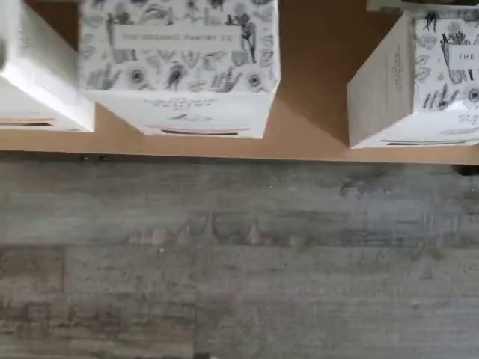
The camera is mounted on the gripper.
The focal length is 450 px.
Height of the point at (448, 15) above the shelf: 7.4 in
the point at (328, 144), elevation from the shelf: 0.0 in
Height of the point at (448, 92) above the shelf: 7.4 in
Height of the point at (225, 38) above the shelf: 7.4 in
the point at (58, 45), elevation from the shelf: 3.7 in
